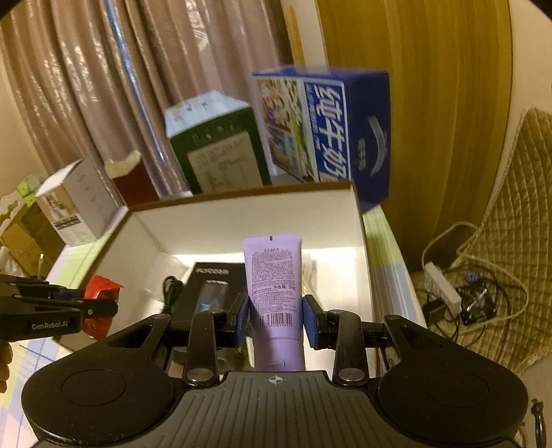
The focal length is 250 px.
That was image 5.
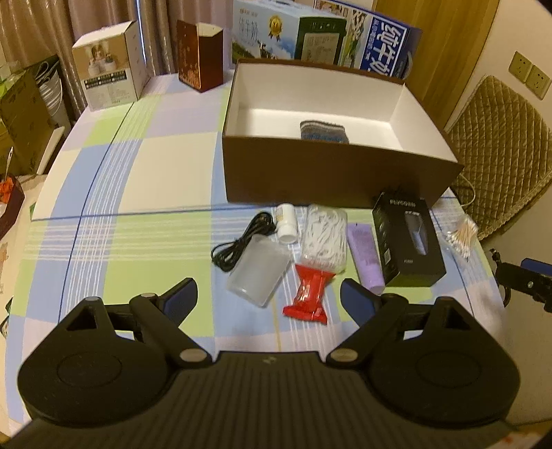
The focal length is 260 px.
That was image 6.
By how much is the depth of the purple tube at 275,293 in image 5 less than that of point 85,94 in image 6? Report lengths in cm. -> 29.6 centimetres.
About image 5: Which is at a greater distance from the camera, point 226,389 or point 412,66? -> Point 412,66.
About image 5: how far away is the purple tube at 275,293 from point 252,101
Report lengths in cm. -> 127.2 centimetres.
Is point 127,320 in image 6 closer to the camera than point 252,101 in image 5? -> Yes.
